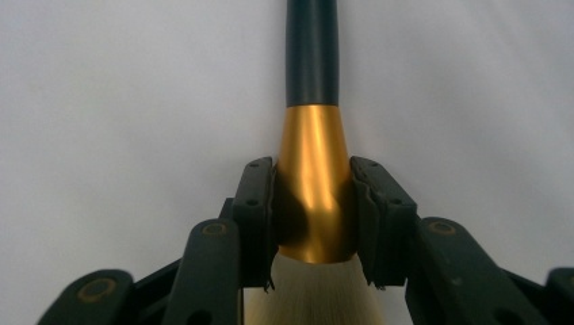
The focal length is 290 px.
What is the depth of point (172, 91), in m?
0.10
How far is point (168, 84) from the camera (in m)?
0.10
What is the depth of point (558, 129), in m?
0.10
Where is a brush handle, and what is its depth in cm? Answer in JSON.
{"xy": [312, 64], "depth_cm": 7.6}
